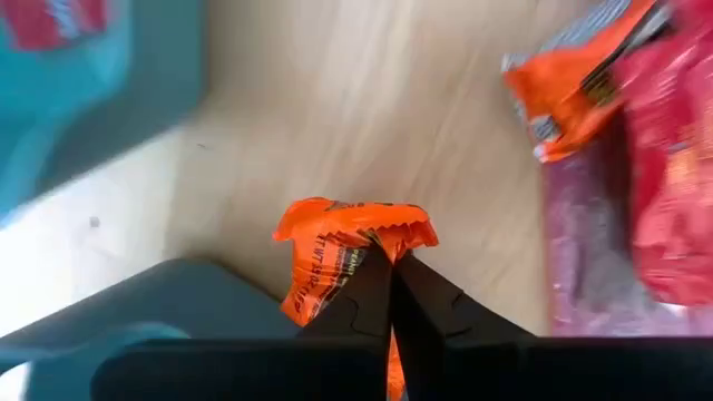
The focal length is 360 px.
What's the difference between how far pixel x=168, y=284 is and how far pixel x=633, y=80 is from the camera?
A: 51 millimeters B: 73 millimeters C: 148 millimeters D: 104 millimeters
A

What's the difference between how far pixel x=217, y=22 is and how far pixel x=175, y=360 is from the camera?
A: 241 millimeters B: 152 millimeters C: 95 millimeters
C

What's the difference between how far pixel x=264, y=45 is and how far pixel x=606, y=85 is from the camera?
A: 35 millimeters B: 10 millimeters C: 6 millimeters D: 19 millimeters
A

Any idea how far pixel x=175, y=360 is from pixel x=168, y=284?
A: 483 millimeters B: 245 millimeters C: 124 millimeters
C

How far is it from pixel x=217, y=22 over to pixel x=147, y=318?
A: 227 millimeters B: 330 millimeters C: 156 millimeters D: 107 millimeters
D

What's the camera depth reading for pixel x=147, y=318?
A: 122 millimeters B: 84 millimeters C: 57 millimeters D: 39 millimeters
A

